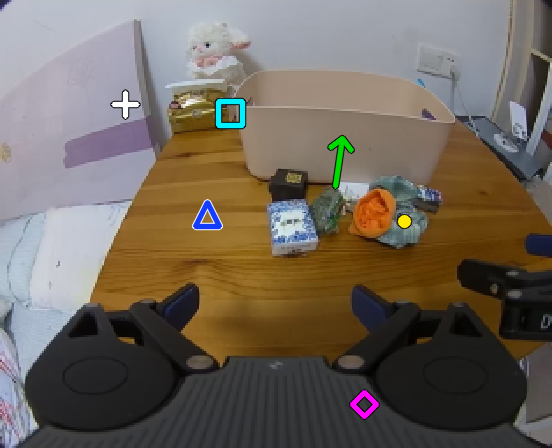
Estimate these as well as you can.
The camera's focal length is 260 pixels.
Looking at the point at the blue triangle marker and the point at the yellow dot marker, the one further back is the point at the blue triangle marker.
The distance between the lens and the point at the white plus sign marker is 21.7 in.
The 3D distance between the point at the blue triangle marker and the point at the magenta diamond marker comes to 11.9 in.
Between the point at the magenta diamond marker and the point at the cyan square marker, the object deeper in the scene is the point at the cyan square marker.
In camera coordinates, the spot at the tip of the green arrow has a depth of 10.8 in.
